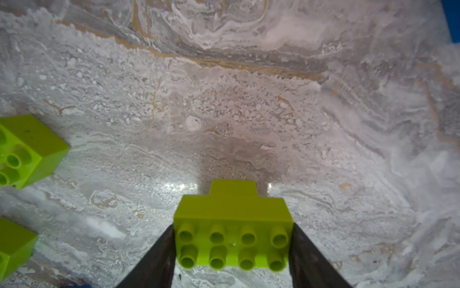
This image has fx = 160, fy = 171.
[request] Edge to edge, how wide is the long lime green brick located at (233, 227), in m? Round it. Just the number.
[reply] 0.06
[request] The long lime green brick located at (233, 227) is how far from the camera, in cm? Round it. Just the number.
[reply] 8
